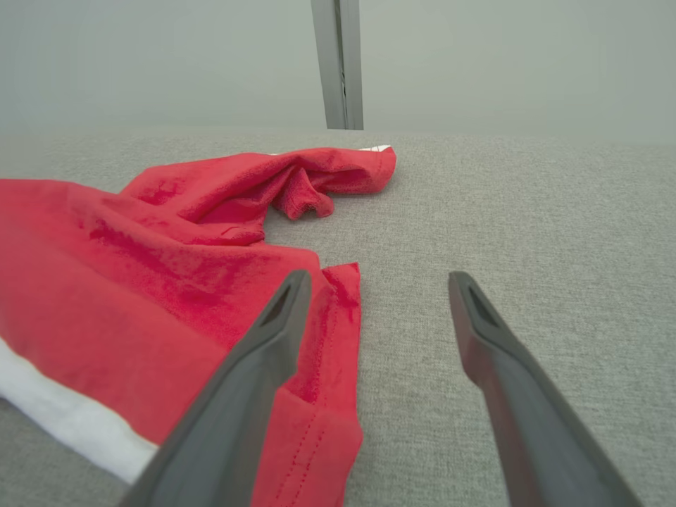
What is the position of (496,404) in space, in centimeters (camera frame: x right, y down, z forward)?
(3.4, 3.2, 7.1)

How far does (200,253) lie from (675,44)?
2.471 feet

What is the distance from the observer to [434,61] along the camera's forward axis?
1.916ft

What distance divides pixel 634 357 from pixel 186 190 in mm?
278

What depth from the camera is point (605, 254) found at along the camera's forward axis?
0.203m

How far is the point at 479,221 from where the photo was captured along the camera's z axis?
23.4cm

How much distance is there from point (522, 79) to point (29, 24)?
0.946 metres

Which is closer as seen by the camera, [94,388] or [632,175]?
[94,388]

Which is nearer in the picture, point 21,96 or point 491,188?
point 491,188

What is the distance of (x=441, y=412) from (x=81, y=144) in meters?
0.461

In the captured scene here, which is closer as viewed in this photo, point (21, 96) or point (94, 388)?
point (94, 388)

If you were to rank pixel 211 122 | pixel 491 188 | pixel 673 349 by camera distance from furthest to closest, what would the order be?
pixel 211 122 > pixel 491 188 > pixel 673 349

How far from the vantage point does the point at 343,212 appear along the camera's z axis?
0.828 feet

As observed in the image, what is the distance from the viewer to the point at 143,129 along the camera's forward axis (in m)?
0.426

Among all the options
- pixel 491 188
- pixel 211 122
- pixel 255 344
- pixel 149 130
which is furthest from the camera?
pixel 211 122

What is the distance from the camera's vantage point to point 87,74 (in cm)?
73.7

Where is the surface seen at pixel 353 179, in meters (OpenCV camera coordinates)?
(0.012, -0.054, 0.254)

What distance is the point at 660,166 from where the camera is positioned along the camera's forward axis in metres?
0.287

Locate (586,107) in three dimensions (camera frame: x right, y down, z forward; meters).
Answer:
(0.440, -0.259, 0.570)

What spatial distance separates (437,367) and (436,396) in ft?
0.045

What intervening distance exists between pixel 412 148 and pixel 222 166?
0.577 feet

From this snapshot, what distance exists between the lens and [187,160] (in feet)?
1.116

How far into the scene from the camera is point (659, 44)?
48.8 centimetres
